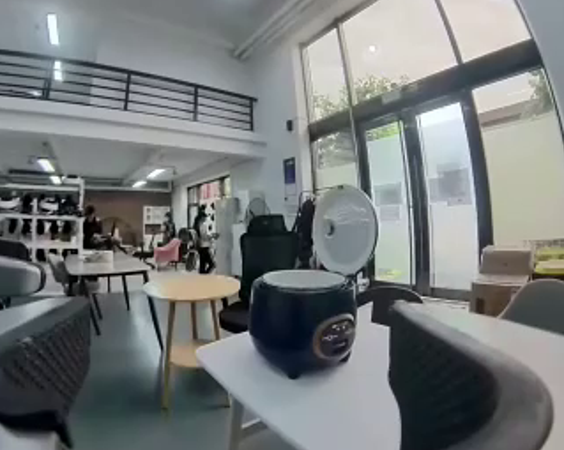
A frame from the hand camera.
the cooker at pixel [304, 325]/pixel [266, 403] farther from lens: the cooker at pixel [304, 325]
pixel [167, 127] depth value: 4.82m
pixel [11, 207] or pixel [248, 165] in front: pixel [11, 207]
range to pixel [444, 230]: 3.85m
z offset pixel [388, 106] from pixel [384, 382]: 3.58m
